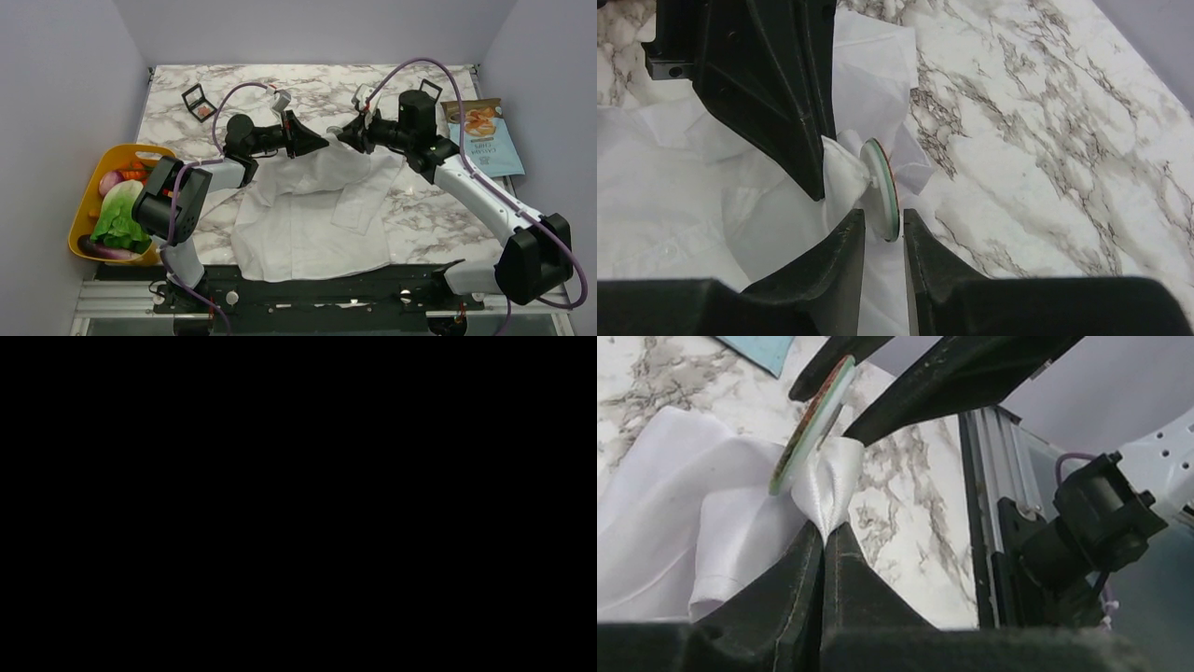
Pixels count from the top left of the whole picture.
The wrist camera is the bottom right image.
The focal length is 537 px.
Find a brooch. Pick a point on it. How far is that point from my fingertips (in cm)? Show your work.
Where the fingertips would meet: at (827, 533), depth ≈ 14.9 cm
Brooch: at (813, 425), depth ≈ 14.6 cm
Forward = object depth - fingertip depth = 14.6 - 14.9 = -0.3 cm
Right of the fingertips ≈ -0.4 cm
Down from the fingertips ≈ -3.0 cm
Straight-line distance = √(forward² + right² + down²) = √((-0.3)² + (-0.4)² + (-3.0)²) = 3.0 cm
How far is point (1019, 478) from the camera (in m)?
0.698
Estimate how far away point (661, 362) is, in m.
0.482
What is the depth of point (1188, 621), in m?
0.673
